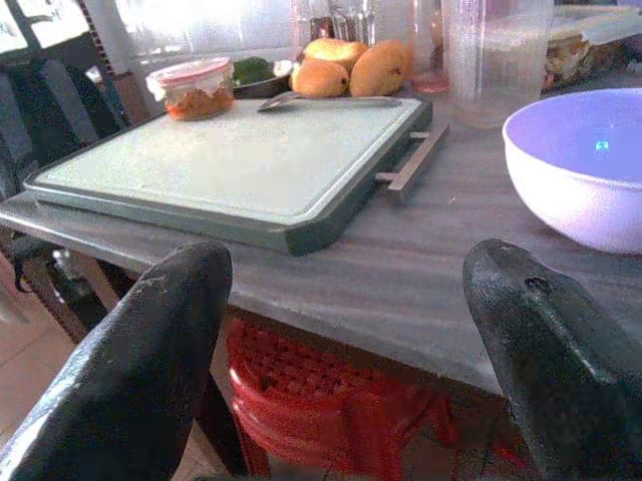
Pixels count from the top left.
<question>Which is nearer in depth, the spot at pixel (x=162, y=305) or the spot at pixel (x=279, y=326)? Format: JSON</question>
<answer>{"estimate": "spot at pixel (x=162, y=305)"}</answer>
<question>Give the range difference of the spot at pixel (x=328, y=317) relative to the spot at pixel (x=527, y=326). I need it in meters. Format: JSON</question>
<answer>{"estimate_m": 0.157}</answer>
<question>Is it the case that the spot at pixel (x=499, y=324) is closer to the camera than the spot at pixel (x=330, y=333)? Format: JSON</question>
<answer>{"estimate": true}</answer>
